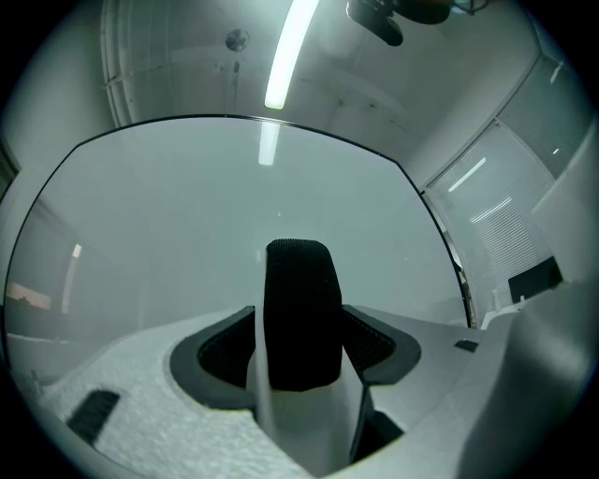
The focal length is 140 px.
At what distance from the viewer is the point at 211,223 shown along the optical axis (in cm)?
12.5

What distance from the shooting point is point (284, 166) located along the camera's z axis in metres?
0.198

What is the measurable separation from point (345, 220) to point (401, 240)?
0.359 ft

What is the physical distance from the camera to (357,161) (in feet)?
0.944

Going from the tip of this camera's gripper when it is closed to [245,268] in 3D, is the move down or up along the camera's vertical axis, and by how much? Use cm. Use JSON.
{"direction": "up", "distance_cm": 2.7}

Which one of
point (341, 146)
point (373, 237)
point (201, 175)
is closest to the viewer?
point (201, 175)

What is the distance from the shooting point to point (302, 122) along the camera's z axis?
1611mm

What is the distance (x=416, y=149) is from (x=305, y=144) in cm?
237.1

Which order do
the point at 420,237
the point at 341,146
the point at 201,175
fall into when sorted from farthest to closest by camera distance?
the point at 341,146 → the point at 420,237 → the point at 201,175

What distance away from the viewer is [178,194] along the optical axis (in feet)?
0.413

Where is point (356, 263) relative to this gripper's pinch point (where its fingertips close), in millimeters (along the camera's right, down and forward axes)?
(56, -25, 44)

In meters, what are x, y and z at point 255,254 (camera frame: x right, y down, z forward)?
(-0.040, 0.015, 0.125)

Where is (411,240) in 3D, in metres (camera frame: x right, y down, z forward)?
(0.196, 0.004, 0.212)

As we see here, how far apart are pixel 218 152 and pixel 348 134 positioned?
7.309ft

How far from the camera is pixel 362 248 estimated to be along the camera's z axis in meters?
0.167

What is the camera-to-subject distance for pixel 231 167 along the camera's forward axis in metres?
0.166

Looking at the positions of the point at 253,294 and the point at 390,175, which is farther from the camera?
the point at 390,175

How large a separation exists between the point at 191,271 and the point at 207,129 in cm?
26.5

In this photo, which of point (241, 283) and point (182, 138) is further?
point (182, 138)

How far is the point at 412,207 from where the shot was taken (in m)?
0.279

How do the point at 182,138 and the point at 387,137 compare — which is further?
the point at 387,137

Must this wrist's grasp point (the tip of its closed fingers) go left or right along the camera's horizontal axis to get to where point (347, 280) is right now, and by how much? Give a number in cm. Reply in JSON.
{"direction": "right", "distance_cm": 4.1}

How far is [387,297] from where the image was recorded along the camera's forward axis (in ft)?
0.474

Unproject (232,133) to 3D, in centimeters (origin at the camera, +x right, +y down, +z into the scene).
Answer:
(-12.3, -19.3, 20.7)

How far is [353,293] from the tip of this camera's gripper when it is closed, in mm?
53

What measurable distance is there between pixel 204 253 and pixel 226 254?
0.020m

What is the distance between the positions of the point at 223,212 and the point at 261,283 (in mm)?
82
